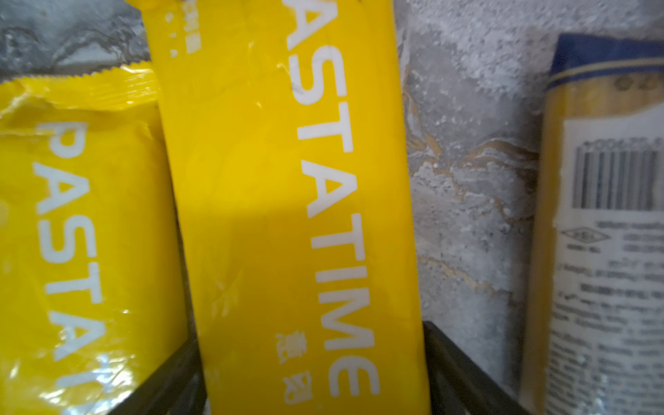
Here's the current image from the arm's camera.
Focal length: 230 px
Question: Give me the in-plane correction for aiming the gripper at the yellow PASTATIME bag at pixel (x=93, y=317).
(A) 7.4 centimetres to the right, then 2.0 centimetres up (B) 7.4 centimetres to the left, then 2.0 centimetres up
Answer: B

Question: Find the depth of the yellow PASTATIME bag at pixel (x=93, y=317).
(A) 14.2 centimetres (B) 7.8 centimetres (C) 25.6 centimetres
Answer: B

